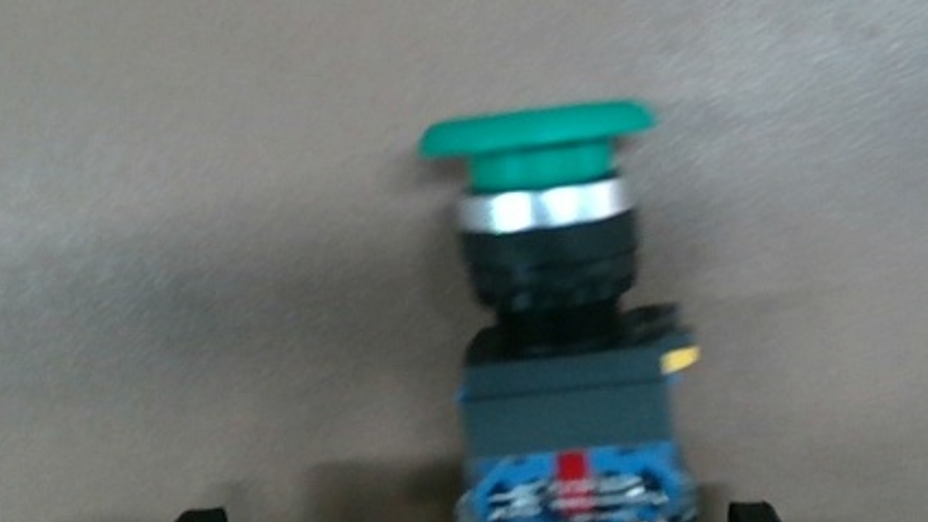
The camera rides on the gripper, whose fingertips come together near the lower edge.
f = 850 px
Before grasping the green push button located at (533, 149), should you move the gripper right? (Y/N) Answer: Y
